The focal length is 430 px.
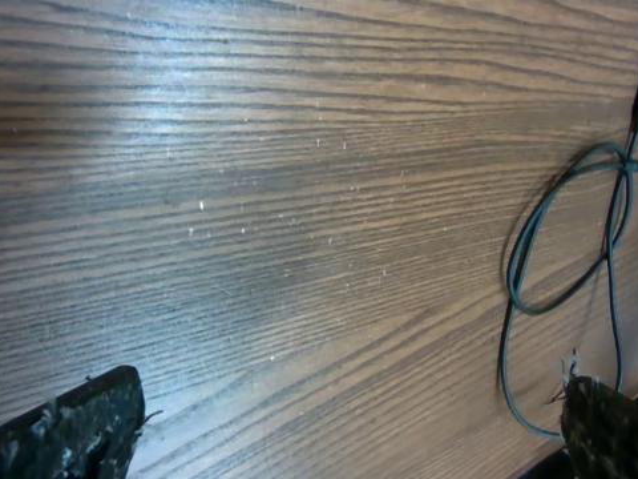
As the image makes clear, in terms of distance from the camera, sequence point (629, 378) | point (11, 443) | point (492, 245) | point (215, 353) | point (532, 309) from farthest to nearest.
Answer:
point (629, 378), point (532, 309), point (492, 245), point (215, 353), point (11, 443)

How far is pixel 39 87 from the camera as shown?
0.448ft

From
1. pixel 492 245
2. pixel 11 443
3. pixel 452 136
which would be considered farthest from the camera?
pixel 492 245

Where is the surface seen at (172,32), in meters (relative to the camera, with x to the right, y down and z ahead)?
(-0.048, -0.068, 0.147)

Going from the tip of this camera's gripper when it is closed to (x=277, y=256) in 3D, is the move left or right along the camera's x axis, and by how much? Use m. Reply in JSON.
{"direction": "left", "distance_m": 0.026}

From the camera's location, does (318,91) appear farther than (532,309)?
No

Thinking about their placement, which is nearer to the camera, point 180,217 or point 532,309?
point 180,217

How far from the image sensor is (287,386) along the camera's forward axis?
21.4 cm

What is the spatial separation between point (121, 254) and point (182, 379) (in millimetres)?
61

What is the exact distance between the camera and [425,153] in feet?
0.685

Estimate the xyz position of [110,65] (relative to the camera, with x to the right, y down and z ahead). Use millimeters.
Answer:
(-66, -55, 143)

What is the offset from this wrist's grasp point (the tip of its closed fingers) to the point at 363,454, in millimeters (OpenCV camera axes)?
(19, 94, 160)

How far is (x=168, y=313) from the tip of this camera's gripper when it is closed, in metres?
0.105

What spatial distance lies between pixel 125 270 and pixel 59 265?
0.020 meters

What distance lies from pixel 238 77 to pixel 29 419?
125 millimetres

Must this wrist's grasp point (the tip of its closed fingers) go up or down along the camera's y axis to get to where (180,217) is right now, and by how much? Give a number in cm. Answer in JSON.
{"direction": "up", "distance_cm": 4.2}

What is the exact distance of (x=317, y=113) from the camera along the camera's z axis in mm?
178

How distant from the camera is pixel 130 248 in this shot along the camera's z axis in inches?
6.38

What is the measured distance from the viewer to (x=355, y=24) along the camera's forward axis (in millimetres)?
173

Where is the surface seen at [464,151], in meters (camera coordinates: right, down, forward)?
(0.076, -0.046, 0.219)

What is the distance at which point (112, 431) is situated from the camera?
88 millimetres

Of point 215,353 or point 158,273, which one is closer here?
point 158,273

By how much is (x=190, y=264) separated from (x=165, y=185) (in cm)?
3.2

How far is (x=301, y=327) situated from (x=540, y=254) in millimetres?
175

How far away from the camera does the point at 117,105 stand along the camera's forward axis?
0.147m

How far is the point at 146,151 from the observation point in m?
0.154

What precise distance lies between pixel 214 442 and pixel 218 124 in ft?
0.469
